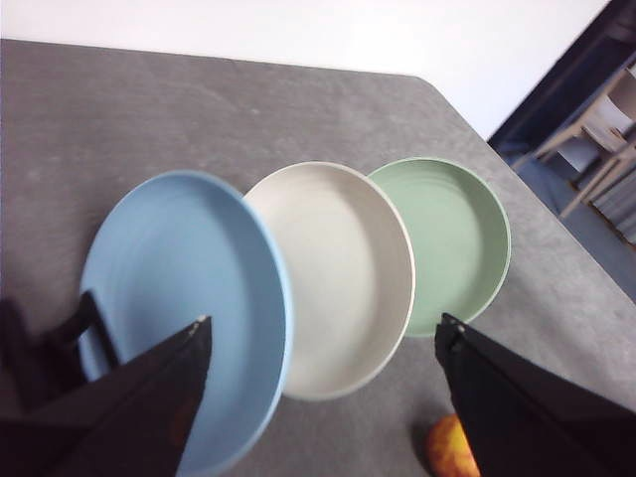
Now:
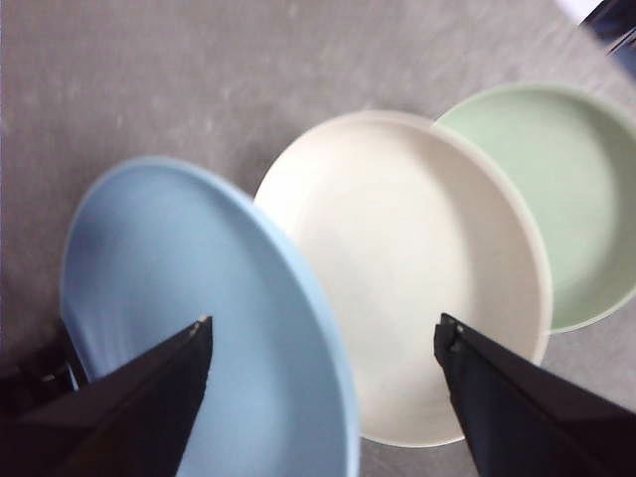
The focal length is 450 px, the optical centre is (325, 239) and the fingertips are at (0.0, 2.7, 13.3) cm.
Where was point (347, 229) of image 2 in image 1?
[293, 246]
